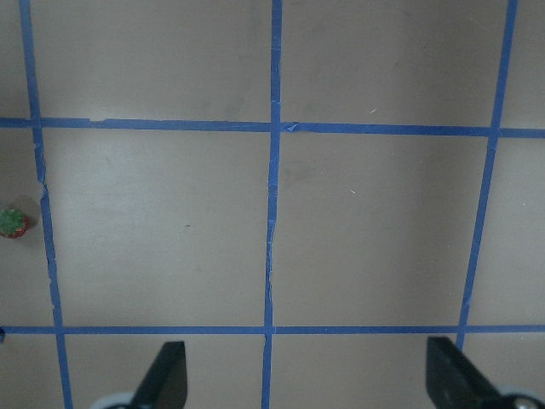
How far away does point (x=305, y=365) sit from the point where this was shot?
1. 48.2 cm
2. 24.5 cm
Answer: 1
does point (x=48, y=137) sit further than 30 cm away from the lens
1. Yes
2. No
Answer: 1
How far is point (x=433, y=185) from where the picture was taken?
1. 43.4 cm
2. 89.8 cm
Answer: 1
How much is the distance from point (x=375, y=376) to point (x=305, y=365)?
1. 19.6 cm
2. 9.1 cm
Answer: 2
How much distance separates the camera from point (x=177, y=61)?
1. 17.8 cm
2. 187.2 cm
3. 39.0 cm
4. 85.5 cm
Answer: 3
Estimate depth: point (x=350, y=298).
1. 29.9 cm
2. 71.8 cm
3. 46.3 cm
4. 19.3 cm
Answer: 3
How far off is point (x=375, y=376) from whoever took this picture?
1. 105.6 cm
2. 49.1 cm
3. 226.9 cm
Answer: 2
